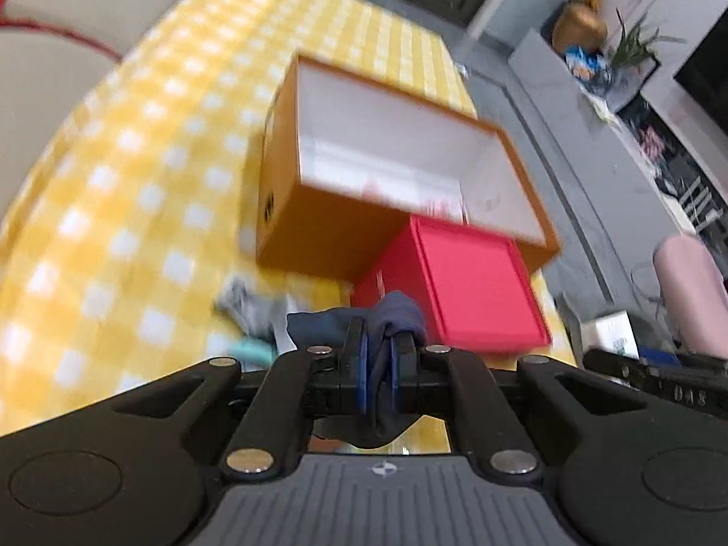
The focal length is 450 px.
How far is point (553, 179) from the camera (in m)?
1.855
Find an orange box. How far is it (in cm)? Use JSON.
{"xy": [356, 154], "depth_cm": 57.9}
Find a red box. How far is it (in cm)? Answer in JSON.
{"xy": [466, 276], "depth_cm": 35.0}
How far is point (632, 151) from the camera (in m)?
1.784
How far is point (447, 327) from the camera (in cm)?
29.9
